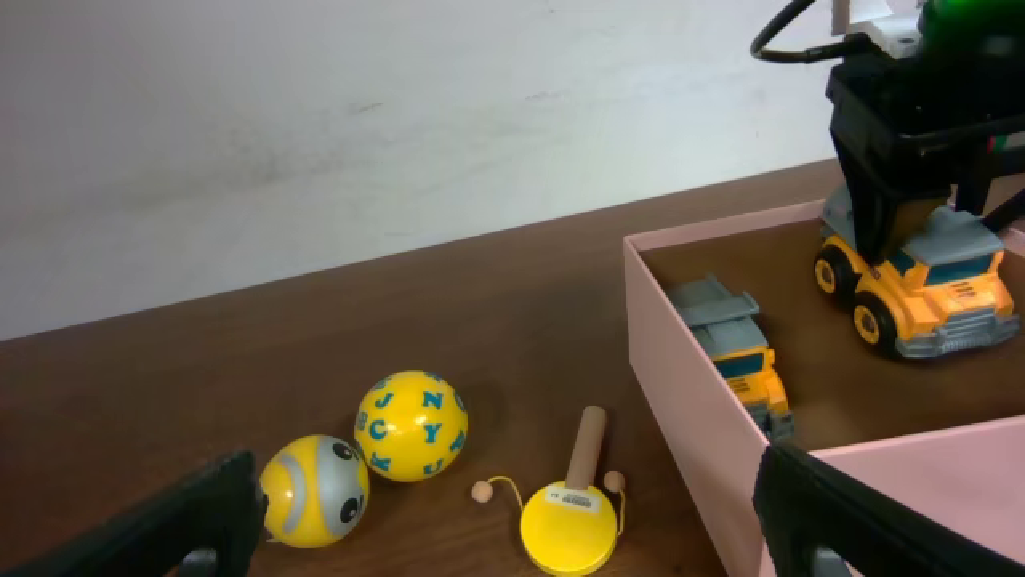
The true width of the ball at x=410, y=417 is 6.1 cm.
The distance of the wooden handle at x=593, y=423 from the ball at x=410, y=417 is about 10.9 cm.
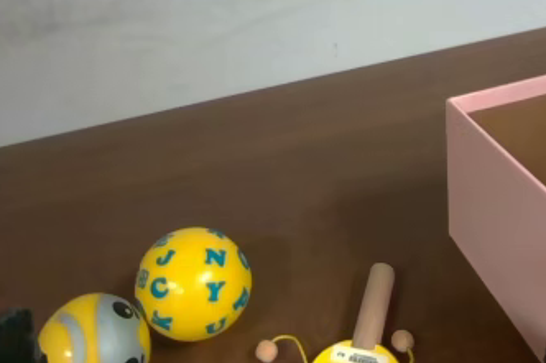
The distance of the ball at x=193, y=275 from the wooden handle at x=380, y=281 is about 10.9 cm.
